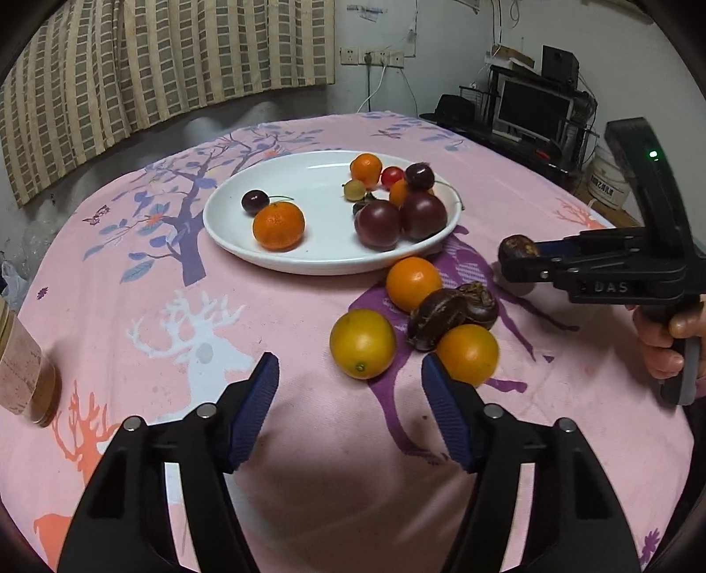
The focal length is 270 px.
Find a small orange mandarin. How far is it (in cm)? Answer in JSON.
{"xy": [279, 225], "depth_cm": 20.6}
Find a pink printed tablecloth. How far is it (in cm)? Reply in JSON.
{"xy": [308, 441], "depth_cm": 12.6}
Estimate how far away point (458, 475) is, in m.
0.11
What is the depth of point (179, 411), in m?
0.13
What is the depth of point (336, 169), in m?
0.34
